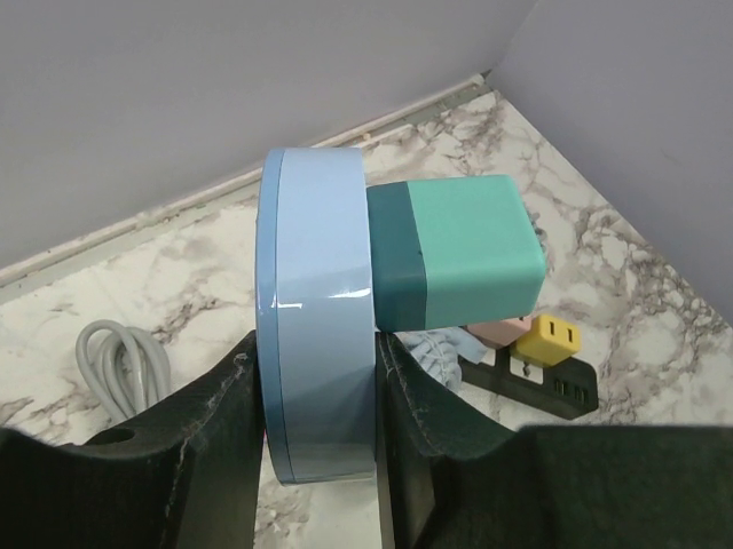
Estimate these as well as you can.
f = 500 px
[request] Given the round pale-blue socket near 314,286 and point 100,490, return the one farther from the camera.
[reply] That would be the round pale-blue socket near 314,286.
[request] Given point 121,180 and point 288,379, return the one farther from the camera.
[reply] That would be point 121,180.
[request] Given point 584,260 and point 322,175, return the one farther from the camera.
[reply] That would be point 584,260.
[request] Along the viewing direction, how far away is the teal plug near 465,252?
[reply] The camera is 12.7 centimeters from the teal plug near 465,252.
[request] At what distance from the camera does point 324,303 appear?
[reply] Somewhere near 11.4 centimeters.
